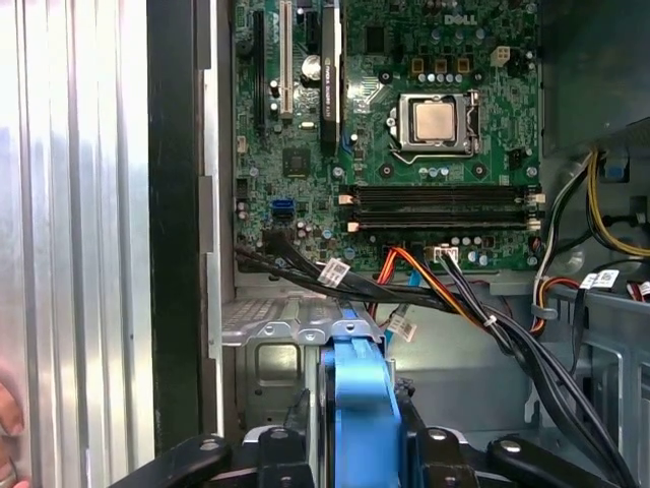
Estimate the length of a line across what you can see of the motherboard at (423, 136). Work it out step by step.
Actual size ~ 24.4 cm
Opposite edges: (236, 136), (537, 136)
Size in pixels = 537 - 236 = 301 px
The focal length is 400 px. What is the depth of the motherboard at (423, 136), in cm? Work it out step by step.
Distance from the camera = focal length * actual size / size in pixels = 400 * 24.4 / 301 = 32.4 cm
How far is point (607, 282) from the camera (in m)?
0.250
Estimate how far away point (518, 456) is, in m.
0.102
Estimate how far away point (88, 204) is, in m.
0.330
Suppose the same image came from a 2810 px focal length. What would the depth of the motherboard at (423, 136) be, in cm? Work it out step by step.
Distance from the camera = focal length * actual size / size in pixels = 2810 * 24.4 / 301 = 227.8 cm
